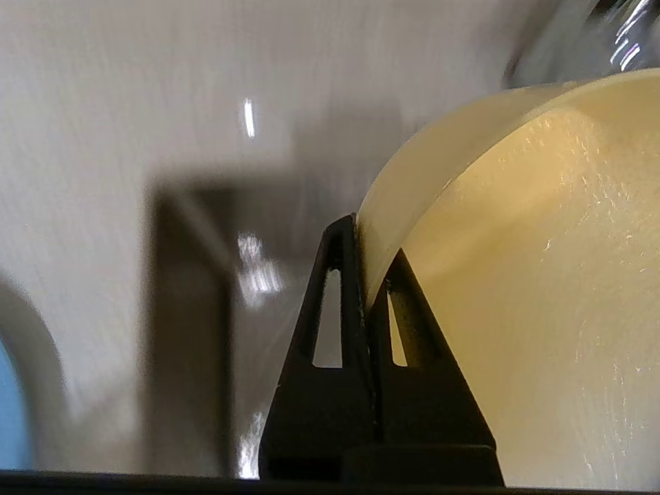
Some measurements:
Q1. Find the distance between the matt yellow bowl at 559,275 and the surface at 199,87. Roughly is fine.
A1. 0.24 m

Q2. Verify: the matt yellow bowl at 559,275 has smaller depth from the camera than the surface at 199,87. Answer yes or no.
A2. Yes

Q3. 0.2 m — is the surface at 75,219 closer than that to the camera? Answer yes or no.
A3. No

